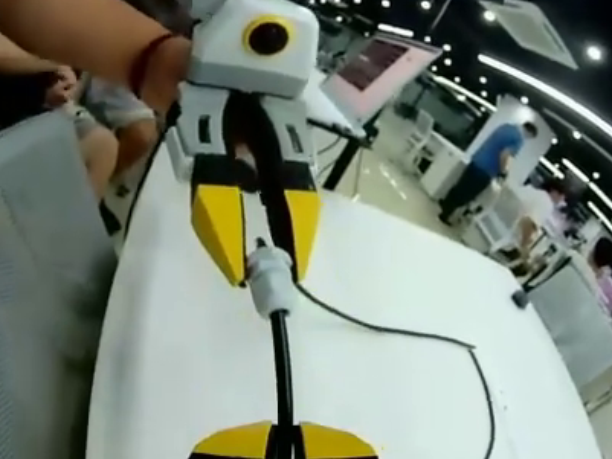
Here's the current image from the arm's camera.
(1) the gland how wide
In cm, please. Number only.
Solution: 1.9
(2) Could you estimate how far the gland is from the camera (cm)? Number only.
Solution: 13.2
